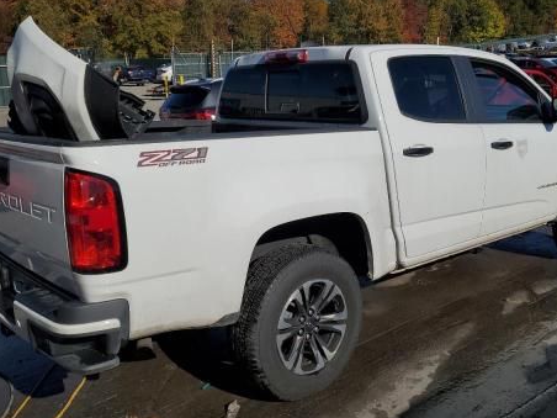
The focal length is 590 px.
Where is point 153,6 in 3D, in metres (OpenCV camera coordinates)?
(-10.95, -17.74, 51.88)

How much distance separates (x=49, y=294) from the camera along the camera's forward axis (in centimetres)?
281

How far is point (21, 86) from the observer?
3130 millimetres

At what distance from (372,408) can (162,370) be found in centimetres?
138

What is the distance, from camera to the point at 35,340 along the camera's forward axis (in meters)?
2.71

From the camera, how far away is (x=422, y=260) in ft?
12.7

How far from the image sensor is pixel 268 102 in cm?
436

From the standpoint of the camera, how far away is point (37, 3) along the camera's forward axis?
4715cm

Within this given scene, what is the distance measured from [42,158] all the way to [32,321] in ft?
2.36

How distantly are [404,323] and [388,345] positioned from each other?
39cm

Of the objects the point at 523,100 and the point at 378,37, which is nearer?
the point at 523,100

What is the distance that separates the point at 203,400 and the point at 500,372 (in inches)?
69.1

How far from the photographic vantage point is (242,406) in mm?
3323

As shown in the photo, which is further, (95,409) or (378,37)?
(378,37)

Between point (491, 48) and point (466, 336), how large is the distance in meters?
67.5

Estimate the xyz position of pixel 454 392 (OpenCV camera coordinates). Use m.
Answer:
(0.99, 1.04, 3.31)

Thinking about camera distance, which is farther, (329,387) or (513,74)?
(513,74)

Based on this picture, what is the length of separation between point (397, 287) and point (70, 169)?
3240 millimetres

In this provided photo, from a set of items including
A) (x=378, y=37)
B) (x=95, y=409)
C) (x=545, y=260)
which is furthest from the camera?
(x=378, y=37)

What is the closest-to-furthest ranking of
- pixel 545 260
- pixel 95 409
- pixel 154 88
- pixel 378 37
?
pixel 95 409, pixel 545 260, pixel 154 88, pixel 378 37

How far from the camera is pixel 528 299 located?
460 cm

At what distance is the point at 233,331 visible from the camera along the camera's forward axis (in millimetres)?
3116

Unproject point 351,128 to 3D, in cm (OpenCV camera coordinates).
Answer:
(43, -47, 345)
